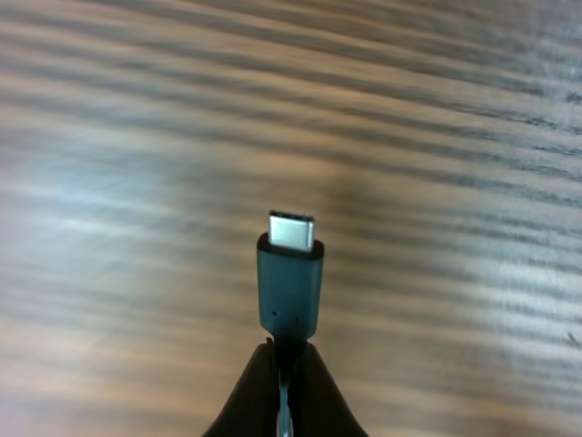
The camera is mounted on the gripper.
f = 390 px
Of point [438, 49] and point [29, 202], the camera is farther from point [29, 202].
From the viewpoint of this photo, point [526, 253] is 0.100 meters away.
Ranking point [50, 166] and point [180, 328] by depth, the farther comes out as point [180, 328].
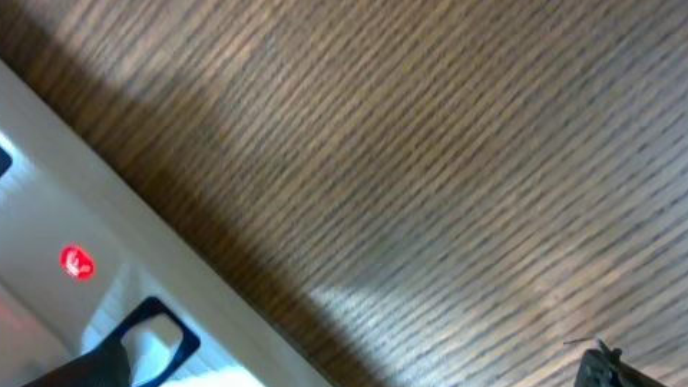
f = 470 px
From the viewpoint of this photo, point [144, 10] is 0.103 meters away.
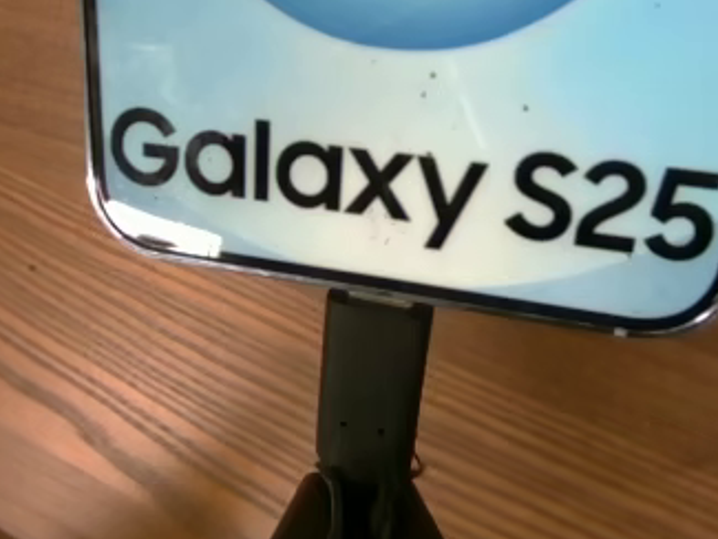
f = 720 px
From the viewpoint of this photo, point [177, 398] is 0.394 meters away.
